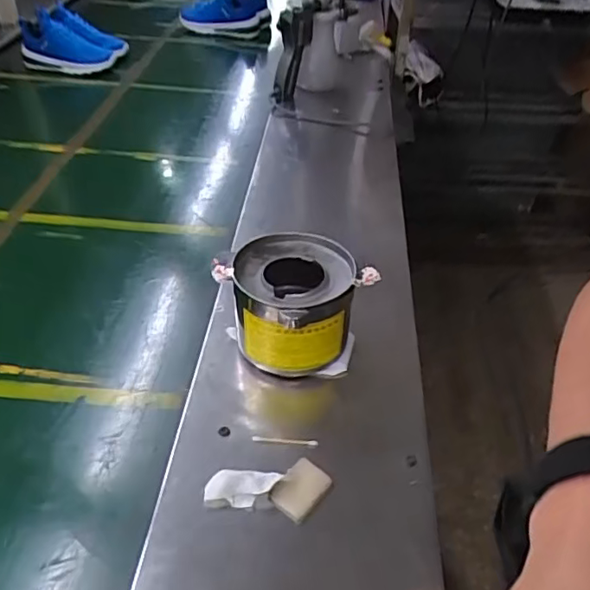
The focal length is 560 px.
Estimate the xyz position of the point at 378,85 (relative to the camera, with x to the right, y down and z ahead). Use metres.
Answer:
(0.221, -0.556, 1.494)

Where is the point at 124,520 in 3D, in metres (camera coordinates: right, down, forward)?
(-0.169, 0.223, 0.557)

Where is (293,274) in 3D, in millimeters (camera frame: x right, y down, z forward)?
(-2, -24, 676)

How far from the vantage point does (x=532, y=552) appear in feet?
0.82

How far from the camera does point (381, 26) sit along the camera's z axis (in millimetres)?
1627

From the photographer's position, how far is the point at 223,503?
0.54 metres

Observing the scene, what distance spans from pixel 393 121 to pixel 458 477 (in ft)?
3.04

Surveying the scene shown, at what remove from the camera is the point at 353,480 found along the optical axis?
570 mm

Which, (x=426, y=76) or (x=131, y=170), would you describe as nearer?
(x=131, y=170)

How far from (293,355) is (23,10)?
1147 mm

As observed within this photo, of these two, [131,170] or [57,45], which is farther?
[57,45]

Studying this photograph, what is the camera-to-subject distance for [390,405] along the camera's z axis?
64.4cm

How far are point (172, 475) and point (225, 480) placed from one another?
0.06 meters

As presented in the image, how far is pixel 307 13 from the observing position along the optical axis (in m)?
1.19

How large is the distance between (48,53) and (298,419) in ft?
4.05

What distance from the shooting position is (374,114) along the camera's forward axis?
1.42 meters

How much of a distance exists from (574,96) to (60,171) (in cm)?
136.8

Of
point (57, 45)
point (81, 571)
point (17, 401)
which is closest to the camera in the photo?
point (81, 571)

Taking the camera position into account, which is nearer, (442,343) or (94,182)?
(94,182)

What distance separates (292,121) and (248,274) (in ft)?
2.32

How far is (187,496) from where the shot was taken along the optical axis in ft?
1.78

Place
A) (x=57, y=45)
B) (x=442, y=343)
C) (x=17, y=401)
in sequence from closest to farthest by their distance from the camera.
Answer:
(x=17, y=401), (x=57, y=45), (x=442, y=343)

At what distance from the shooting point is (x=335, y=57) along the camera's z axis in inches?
54.77
